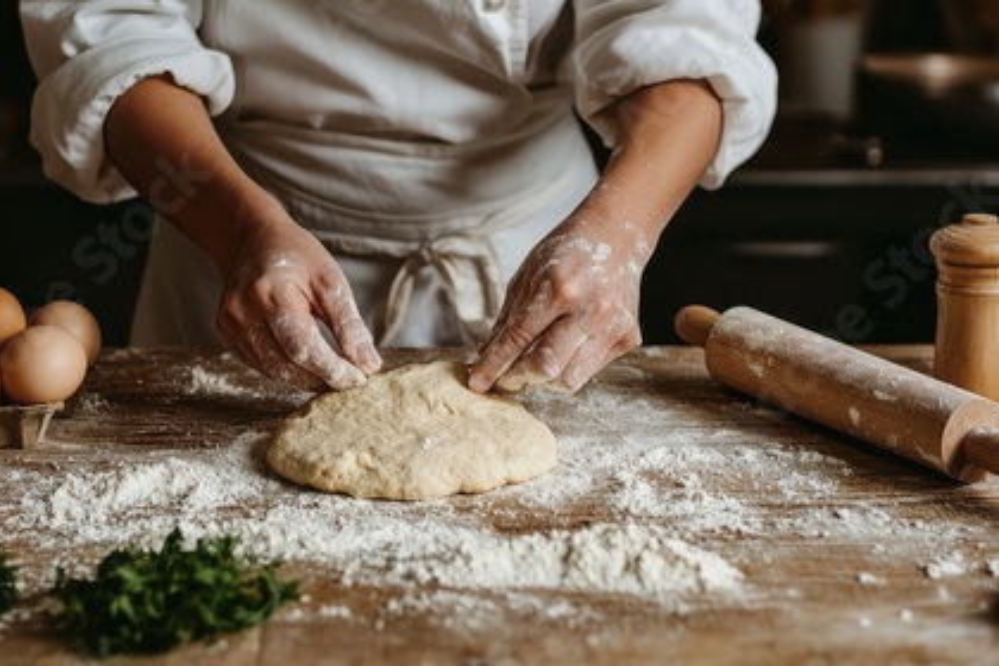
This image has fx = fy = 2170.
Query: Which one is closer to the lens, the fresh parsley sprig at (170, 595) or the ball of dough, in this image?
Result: the fresh parsley sprig
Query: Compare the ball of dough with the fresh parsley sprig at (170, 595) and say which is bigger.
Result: the ball of dough
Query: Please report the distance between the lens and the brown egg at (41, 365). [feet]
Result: 4.2 ft
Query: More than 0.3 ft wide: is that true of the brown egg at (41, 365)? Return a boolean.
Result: false
